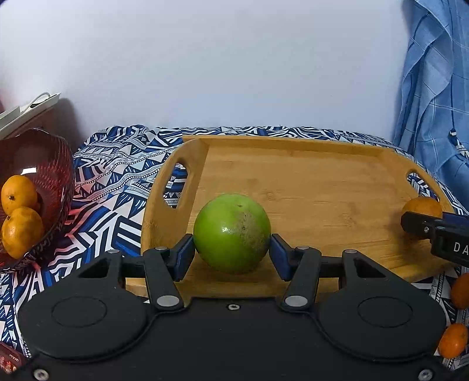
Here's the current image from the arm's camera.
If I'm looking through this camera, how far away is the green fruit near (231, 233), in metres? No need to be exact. The green fruit near (231, 233) appears at a camera distance of 0.13 metres.
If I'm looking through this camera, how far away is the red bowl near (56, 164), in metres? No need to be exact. The red bowl near (56, 164) appears at a camera distance of 0.22 metres.
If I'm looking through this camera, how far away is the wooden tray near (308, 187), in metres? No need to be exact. The wooden tray near (308, 187) appears at a camera distance of 0.26 metres.
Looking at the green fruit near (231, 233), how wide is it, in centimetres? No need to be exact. To grasp the green fruit near (231, 233), the gripper must open about 5 centimetres.
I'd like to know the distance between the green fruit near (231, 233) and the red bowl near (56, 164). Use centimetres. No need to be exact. Taking depth into account, the green fruit near (231, 233) and the red bowl near (56, 164) are 26 centimetres apart.
